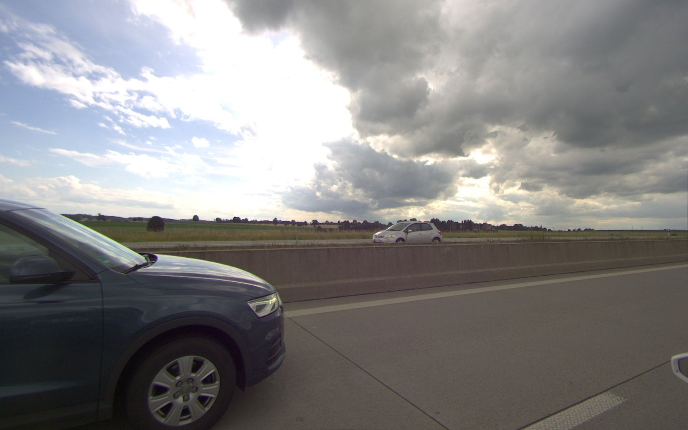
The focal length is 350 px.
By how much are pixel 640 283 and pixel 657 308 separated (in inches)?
115

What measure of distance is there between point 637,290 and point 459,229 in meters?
13.5

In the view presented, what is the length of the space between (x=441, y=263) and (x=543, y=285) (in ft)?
7.68

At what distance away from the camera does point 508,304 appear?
6.29 m

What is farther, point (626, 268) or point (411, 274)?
point (626, 268)

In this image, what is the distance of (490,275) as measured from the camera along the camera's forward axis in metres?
9.01

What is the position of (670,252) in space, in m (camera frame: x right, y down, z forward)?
(13.81, 1.41, 15.06)

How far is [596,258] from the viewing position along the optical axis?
39.0ft

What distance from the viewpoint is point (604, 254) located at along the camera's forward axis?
12.3m

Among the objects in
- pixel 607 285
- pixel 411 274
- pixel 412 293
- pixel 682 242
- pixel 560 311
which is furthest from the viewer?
pixel 682 242

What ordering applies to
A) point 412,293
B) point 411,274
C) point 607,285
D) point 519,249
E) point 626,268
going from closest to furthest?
1. point 412,293
2. point 411,274
3. point 607,285
4. point 519,249
5. point 626,268

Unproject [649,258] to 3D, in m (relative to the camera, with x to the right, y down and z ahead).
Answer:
(11.93, 1.54, 13.89)

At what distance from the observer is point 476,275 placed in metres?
8.75

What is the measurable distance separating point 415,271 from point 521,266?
12.7 feet

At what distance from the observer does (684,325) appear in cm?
516

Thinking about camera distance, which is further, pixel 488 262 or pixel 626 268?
pixel 626 268

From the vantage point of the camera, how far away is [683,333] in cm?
483

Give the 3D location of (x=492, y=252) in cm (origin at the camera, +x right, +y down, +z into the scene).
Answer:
(381, 87, 924)

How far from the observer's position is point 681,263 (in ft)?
42.2

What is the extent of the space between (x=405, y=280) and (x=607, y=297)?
3913mm

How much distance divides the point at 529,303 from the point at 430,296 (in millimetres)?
1713

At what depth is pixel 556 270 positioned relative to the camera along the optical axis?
1045 centimetres
